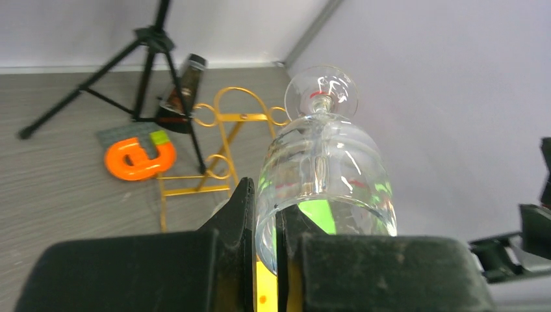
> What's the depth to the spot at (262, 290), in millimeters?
About 295 mm
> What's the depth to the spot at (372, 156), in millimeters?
About 132 mm
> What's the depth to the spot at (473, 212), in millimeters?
About 767 mm
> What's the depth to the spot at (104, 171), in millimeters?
About 585 mm
